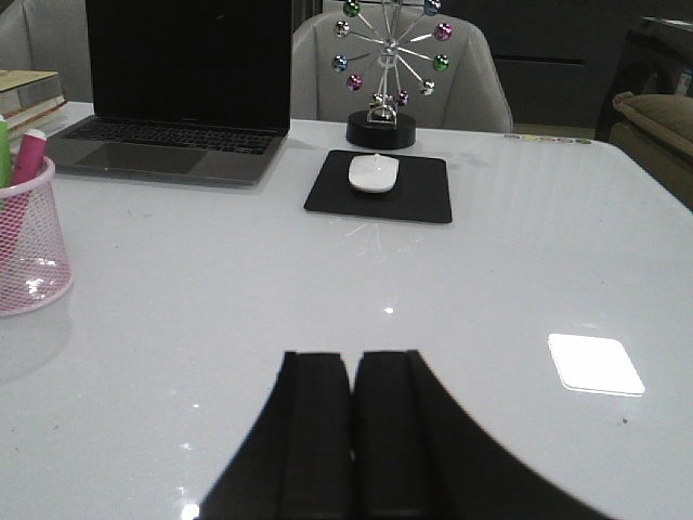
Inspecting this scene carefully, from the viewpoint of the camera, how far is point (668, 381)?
372 millimetres

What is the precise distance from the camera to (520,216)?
0.599 m

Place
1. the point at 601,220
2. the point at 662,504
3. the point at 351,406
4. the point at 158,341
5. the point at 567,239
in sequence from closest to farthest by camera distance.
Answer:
the point at 351,406 → the point at 662,504 → the point at 158,341 → the point at 567,239 → the point at 601,220

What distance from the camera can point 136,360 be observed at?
1.191ft

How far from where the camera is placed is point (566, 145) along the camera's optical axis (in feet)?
2.710

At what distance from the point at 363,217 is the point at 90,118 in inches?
19.12

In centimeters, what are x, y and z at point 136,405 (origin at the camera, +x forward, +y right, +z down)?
(32.8, -12.6, 9.6)

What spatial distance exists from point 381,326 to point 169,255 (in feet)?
0.689

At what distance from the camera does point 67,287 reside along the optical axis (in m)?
0.429

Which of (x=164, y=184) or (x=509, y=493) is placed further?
(x=164, y=184)

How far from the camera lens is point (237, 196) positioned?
0.607 meters

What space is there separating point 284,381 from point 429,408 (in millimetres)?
28

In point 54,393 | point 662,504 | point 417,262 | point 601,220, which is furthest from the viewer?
point 601,220

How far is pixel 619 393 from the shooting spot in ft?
1.179

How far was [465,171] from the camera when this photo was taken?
2.343 ft

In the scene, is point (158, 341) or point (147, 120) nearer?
point (158, 341)

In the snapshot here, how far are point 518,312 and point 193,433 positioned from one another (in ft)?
0.872

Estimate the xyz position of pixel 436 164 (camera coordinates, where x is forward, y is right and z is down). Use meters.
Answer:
(0.728, 0.128, -0.114)

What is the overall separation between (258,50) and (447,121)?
1.256 feet

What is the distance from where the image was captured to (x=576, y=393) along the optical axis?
35.6 cm

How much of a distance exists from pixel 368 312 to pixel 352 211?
183 millimetres

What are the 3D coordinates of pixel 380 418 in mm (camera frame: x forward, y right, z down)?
(94, 7, 30)
